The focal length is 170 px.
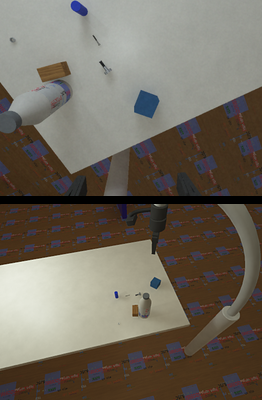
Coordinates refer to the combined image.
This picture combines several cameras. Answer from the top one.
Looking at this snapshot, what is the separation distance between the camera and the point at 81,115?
0.44 metres

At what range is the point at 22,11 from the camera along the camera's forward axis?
14.79 inches

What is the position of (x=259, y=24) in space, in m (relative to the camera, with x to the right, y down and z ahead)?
(0.293, -0.167, 0.364)

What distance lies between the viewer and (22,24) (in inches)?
15.07

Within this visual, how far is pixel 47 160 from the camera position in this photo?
139.7 cm

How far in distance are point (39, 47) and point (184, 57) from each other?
1.098ft

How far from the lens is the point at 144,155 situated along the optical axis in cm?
135.8

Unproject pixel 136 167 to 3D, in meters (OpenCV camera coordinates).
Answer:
(0.050, 0.580, 1.395)

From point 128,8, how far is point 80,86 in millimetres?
212

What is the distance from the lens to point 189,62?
394mm

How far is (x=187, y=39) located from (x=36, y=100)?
1.082ft

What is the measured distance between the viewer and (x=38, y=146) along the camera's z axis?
1360mm

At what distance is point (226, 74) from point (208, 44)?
8.7cm

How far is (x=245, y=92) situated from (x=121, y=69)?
31.7 cm

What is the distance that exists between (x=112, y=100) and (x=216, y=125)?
1115 mm

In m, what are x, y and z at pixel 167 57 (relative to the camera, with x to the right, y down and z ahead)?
(0.087, -0.096, 0.392)

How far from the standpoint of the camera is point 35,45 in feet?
1.30

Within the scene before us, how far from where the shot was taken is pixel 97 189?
57.92 inches
